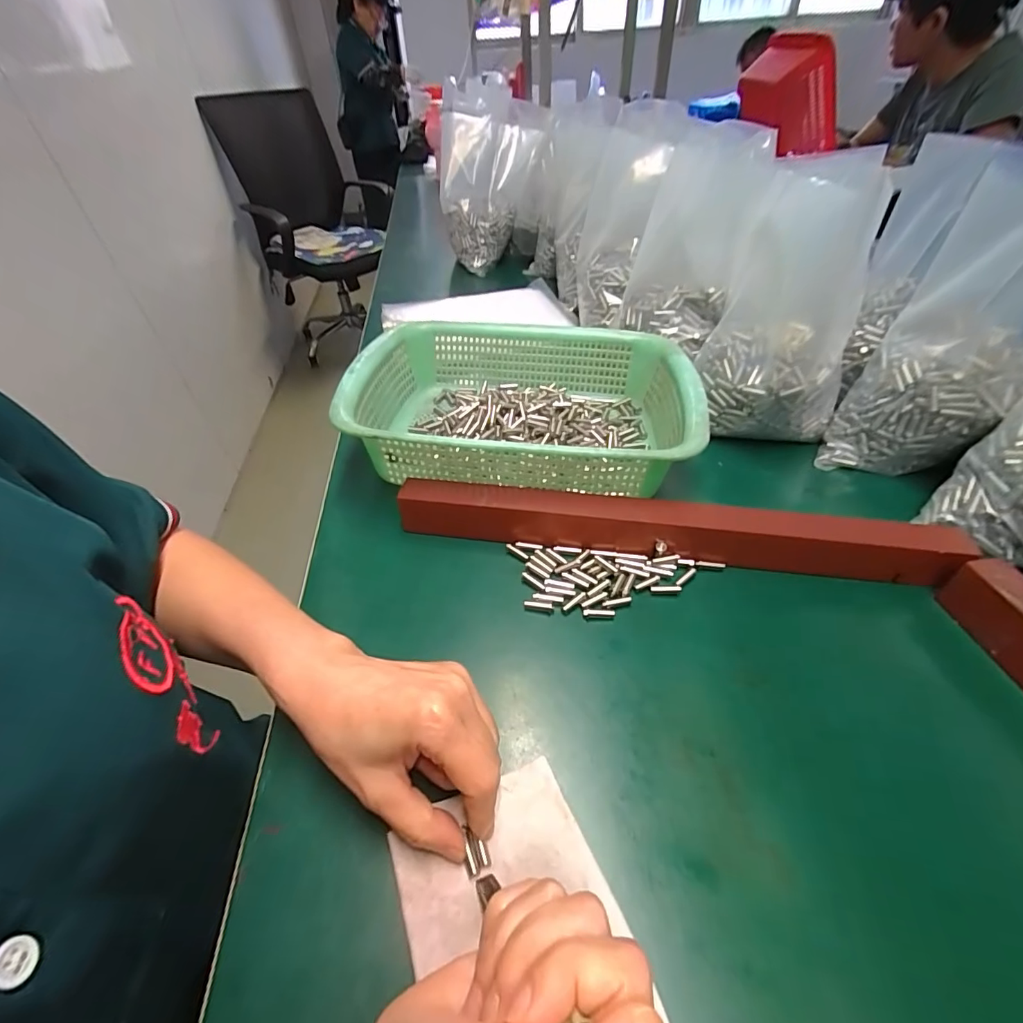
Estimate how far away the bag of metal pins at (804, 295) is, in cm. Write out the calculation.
Edge pixels: (829, 153), (754, 438)
Physical size ~ 25.9 cm
Size in the image = sqrt((829 - 754)**2 + (438 - 153)**2) = 295 px
Focal length ~ 480 px
Distance from the camera = focal length * physical size / size in the image = 480 * 25.9 / 295 = 42.1 cm
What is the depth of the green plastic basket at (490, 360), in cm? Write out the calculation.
Edge pixels: (333, 398), (708, 417)
Physical size ~ 34.8 cm
Size in the image = sqrt((708 - 333)**2 + (417 - 398)**2) = 375 px
Distance from the camera = focal length * physical size / size in the image = 480 * 34.8 / 375 = 44.5 cm
